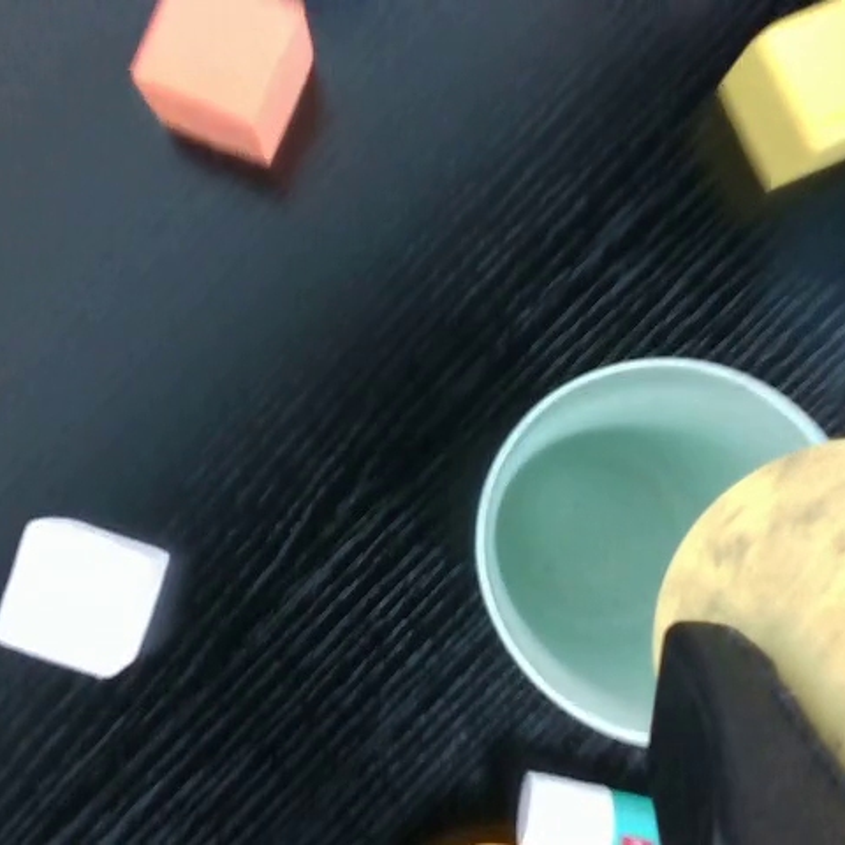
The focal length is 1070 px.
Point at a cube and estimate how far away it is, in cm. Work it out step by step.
Position in the image: (85, 581)
Opposite edges: (11, 574), (153, 621)
Span in the image = √((153 − 11)² + (621 − 574)²) = 150 px
Actual span ≈ 4.1 cm
Distance from the camera = focal length × actual span / span in the image = 1070 × 4.1 / 150 = 29.2 cm
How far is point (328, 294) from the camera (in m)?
0.329
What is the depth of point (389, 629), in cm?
31.3
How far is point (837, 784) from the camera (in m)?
0.083
